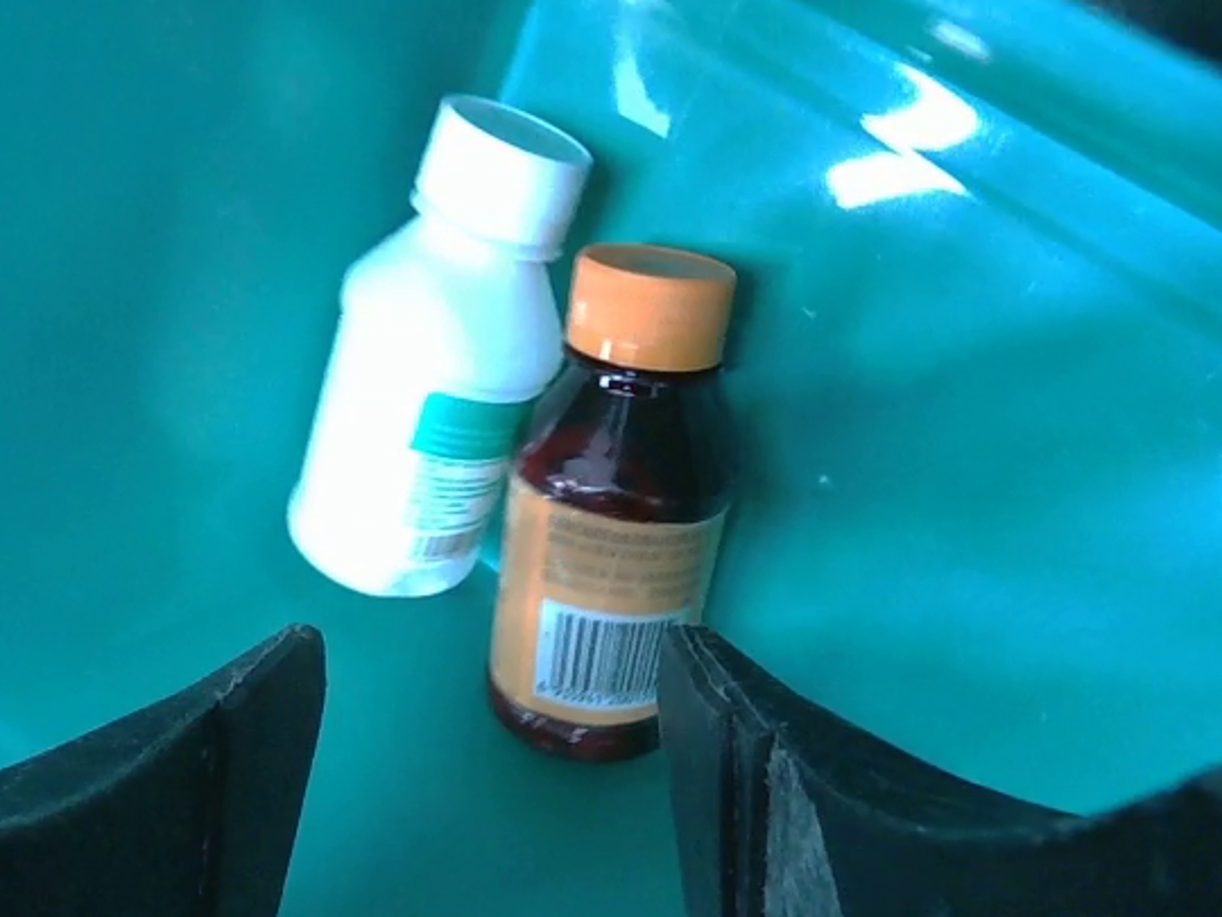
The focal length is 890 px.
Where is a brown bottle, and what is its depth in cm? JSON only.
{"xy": [609, 530], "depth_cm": 16.2}
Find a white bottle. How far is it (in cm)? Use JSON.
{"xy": [435, 399], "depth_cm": 17.1}
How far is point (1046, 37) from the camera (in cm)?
13.4
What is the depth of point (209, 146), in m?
0.13
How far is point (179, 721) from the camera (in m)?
0.10
